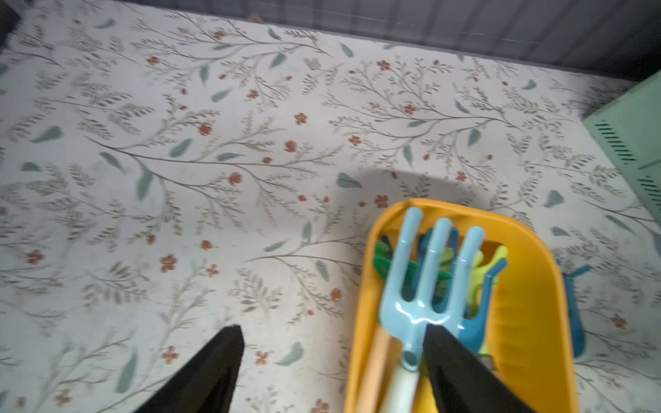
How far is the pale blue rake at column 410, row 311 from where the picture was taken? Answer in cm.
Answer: Roughly 19.2 centimeters from the viewpoint.
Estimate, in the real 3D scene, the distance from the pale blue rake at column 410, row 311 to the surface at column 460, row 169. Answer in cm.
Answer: They're about 18.6 centimeters apart.
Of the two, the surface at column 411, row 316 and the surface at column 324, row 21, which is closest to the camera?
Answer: Closer: the surface at column 411, row 316
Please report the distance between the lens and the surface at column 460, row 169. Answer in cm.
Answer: Around 29.0 centimeters.
